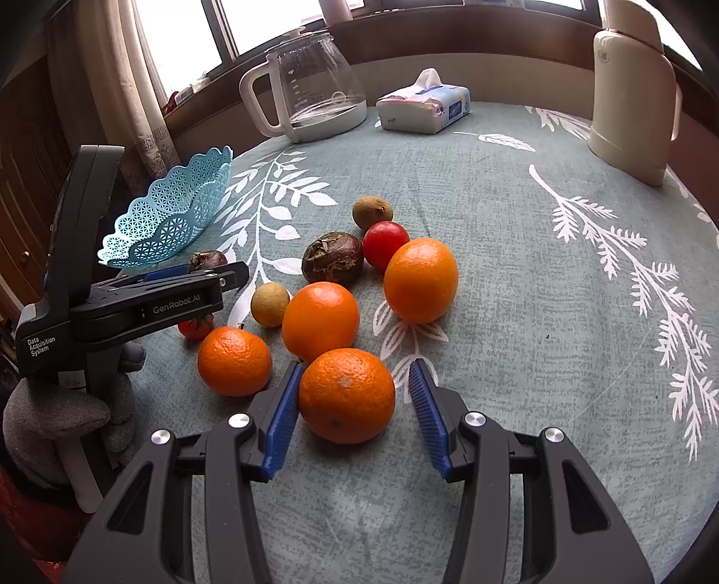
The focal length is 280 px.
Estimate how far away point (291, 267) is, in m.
0.20
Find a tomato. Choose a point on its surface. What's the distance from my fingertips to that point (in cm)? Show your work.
Where the fingertips would meet: at (359, 373), depth: about 12.9 cm
Tomato: at (385, 238), depth: about 16.0 cm
Ahead = object depth - fingertip depth = 16.0 - 12.9 = 3.1 cm
Right of the fingertips: about 1.5 cm
Down from the fingertips: about -7.1 cm
Straight-line distance = sqrt(ahead^2 + right^2 + down^2) = sqrt(3.1^2 + 1.5^2 + (-7.1)^2) = 7.9 cm
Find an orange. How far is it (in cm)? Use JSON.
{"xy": [345, 388], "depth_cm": 9.4}
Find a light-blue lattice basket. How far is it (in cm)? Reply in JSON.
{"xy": [166, 219], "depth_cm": 19.7}
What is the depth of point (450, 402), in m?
0.08
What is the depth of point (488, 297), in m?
0.14
